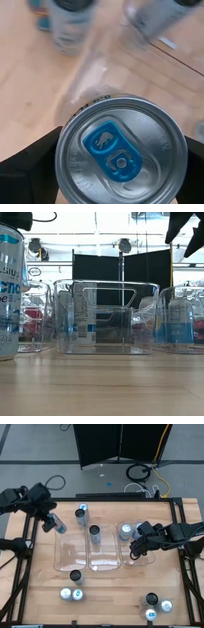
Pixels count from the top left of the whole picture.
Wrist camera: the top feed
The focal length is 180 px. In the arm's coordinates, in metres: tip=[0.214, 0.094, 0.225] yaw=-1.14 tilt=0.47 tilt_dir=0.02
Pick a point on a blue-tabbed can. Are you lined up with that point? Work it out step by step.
Blue-tabbed can: pixel (121, 150)
Where the gripper would land: (114, 136)
Offset right in the image ≈ -0.006 m (measured parallel to the ground, though from here the point appears right of the landing spot)
Offset up in the image ≈ -0.004 m
Image right, in the arm's axes = (cos(yaw), sin(yaw)) = (cos(-1.14), sin(-1.14)) = (0.418, -0.909)
Image up, in the arm's axes = (-sin(yaw), cos(yaw)) = (0.909, 0.418)
Move = offset right * image right + offset up * image up = -0.006 * (0.418, -0.909) + (-0.004) * (0.909, 0.418) = (-0.006, 0.004) m
Target = tip + move = (0.214, 0.094) + (-0.006, 0.004) = (0.208, 0.098) m
Length of the move = sqrt((-0.006)^2 + 0.004^2) = 0.007 m
Lined up (within 0.02 m)? 0.007 < 0.02, so yes
